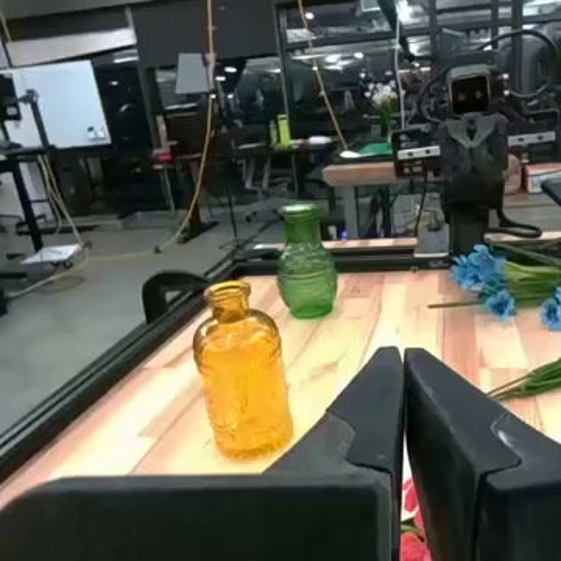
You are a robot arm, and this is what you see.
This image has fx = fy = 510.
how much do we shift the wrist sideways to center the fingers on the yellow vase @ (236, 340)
9.5 cm left
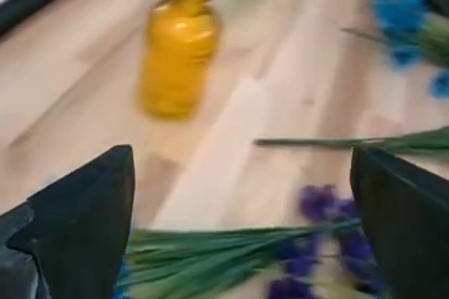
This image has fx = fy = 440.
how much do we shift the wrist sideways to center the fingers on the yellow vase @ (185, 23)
2.5 cm left
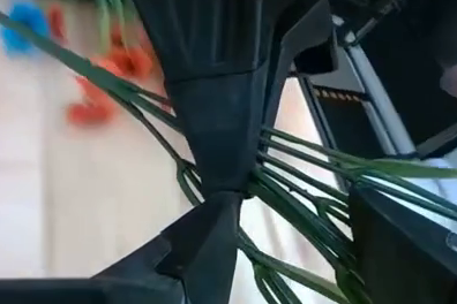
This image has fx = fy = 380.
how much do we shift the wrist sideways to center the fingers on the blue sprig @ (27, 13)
17.7 cm left
